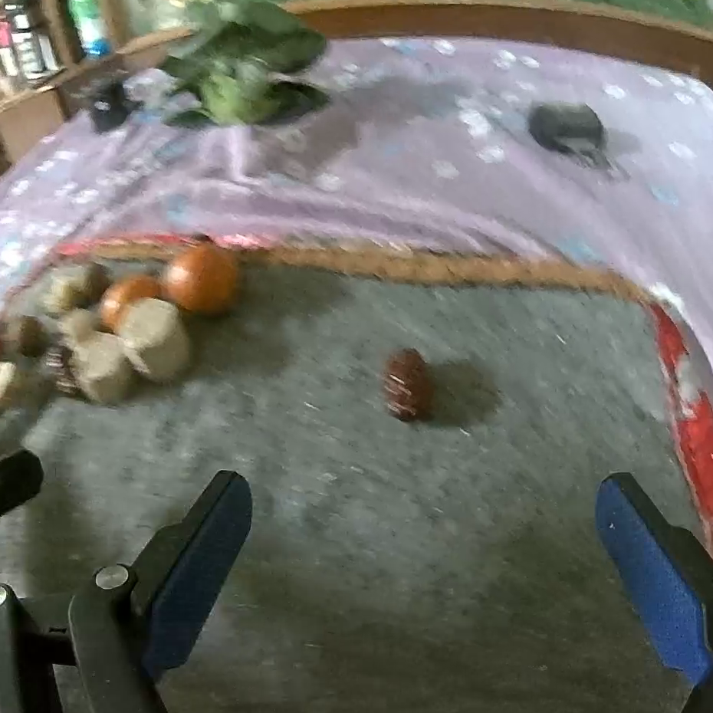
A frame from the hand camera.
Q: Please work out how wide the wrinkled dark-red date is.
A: Probably around 18 mm.
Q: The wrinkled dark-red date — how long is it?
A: It's about 27 mm long.
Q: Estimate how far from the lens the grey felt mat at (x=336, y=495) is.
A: Depth: 154 mm.
